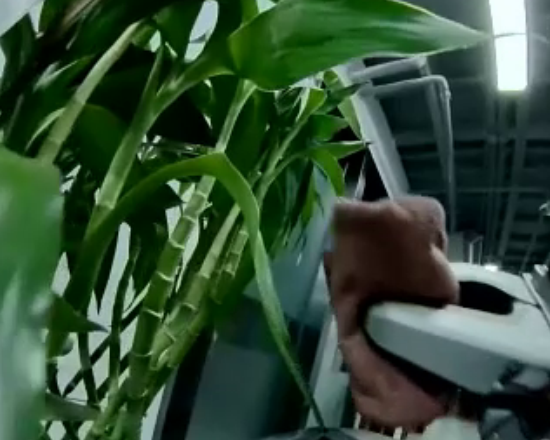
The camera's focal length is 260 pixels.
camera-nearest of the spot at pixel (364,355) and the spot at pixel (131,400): The spot at pixel (364,355).
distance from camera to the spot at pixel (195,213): 19.5 centimetres.
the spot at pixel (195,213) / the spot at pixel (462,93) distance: 227.2 centimetres.
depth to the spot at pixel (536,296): 10.7 centimetres.
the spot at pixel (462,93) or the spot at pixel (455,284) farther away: The spot at pixel (462,93).
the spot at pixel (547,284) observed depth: 10.5 centimetres.
